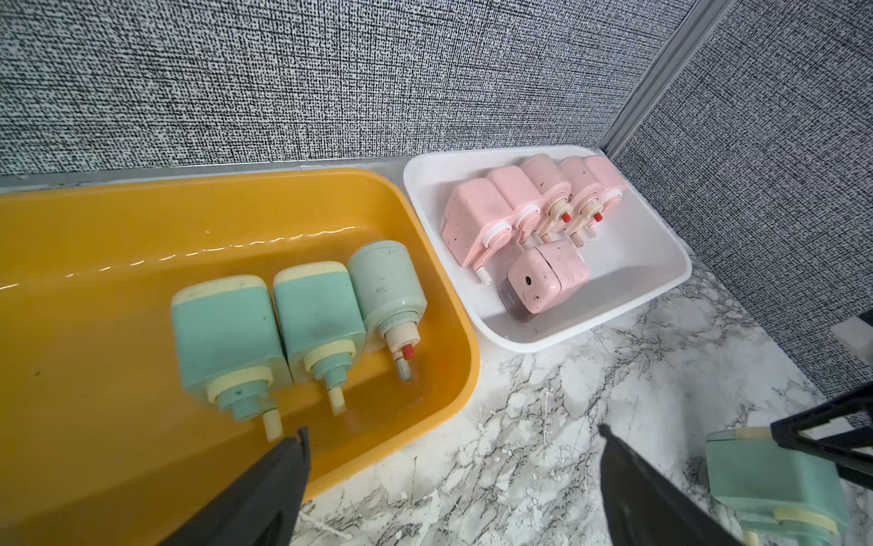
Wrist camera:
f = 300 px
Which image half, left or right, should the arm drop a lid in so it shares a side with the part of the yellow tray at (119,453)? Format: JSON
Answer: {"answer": "left"}
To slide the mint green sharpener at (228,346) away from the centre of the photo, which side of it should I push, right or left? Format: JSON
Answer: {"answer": "right"}
